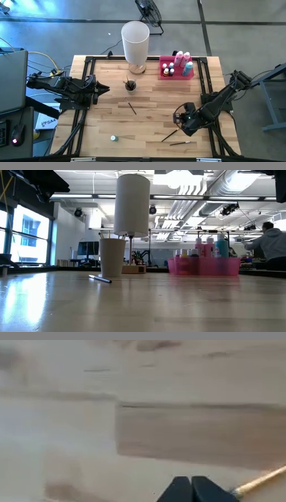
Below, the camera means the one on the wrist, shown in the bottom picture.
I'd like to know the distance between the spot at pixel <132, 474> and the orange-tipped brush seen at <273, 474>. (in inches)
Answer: 4.1
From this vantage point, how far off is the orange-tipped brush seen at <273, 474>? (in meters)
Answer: 0.237
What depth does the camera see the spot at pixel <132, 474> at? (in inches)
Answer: 10.9
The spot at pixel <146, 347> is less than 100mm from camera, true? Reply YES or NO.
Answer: NO.
